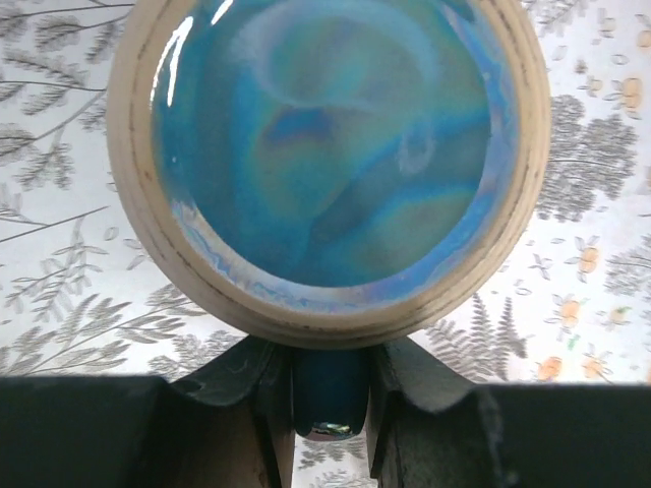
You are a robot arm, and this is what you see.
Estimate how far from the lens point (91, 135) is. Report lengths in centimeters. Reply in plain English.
Around 17.5 cm.
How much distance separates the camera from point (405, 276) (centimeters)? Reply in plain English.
That's 8.6 cm.
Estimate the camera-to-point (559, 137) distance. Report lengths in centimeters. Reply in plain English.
Its depth is about 22.9 cm.
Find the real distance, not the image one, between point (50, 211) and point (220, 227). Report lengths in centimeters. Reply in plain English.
Around 13.3 cm.
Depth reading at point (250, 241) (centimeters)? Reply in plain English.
Close to 8.6 cm.
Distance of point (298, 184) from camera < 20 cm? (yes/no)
yes
